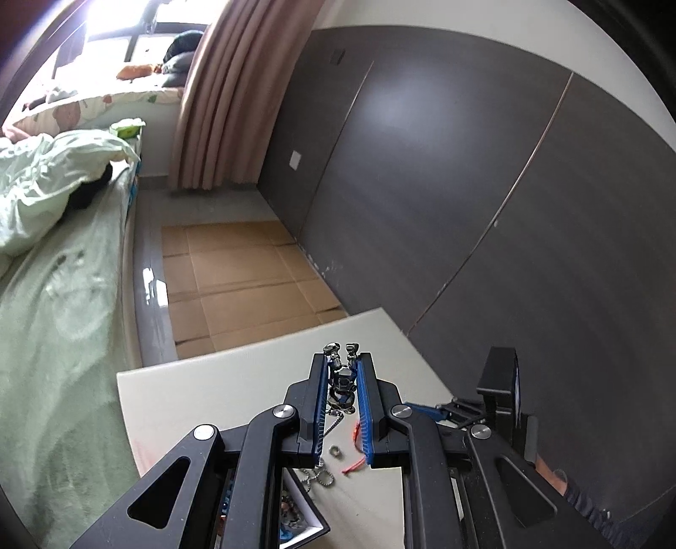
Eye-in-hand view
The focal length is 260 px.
Which one is deeper in the image, the spot at pixel 174,420 or the spot at pixel 540,152?
spot at pixel 540,152
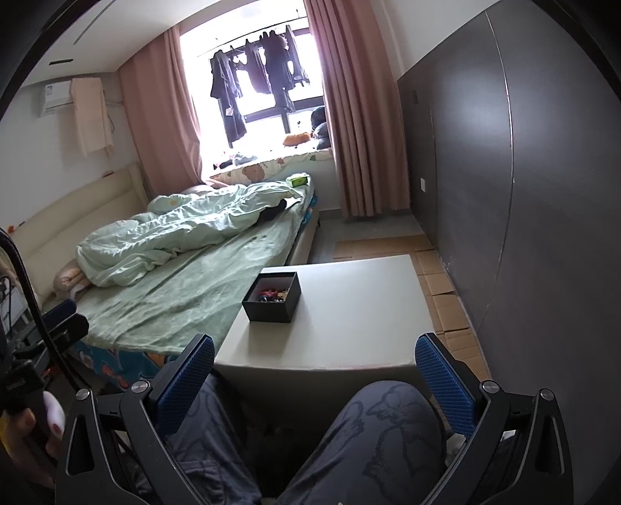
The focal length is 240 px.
Which one is deeper in the image, the spot at pixel 254,209 or the spot at pixel 217,170?
spot at pixel 217,170
